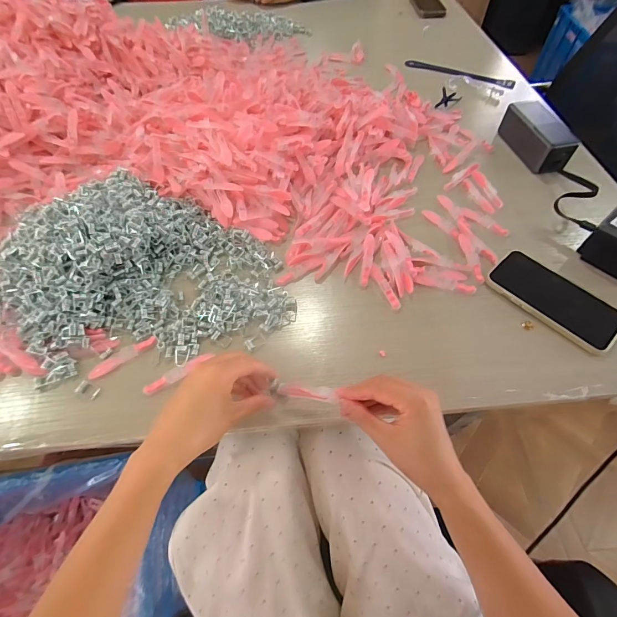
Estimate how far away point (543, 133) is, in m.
0.530
